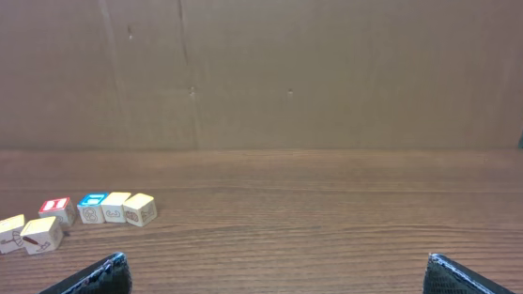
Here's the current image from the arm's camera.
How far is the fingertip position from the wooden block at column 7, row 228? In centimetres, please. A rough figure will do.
Around 42 cm.
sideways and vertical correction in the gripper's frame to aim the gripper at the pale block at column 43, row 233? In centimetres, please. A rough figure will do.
Left by 28 cm, then down by 16 cm.
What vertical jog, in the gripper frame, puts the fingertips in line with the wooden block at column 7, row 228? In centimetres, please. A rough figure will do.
Down by 15 cm.
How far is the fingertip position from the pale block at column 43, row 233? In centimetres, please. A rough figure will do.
Around 38 cm.
